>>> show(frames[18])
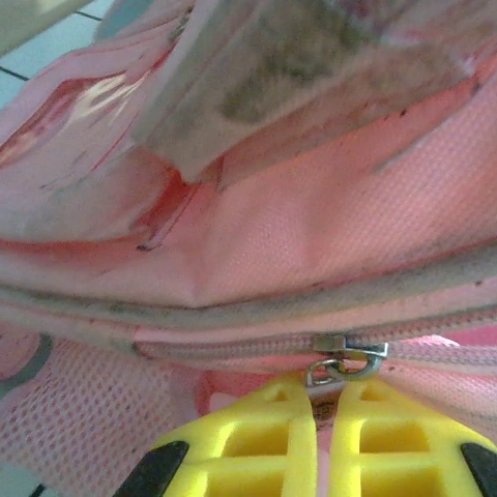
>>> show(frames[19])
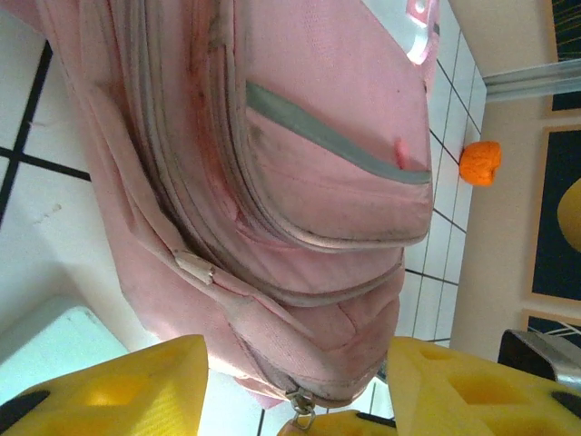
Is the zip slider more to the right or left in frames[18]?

right

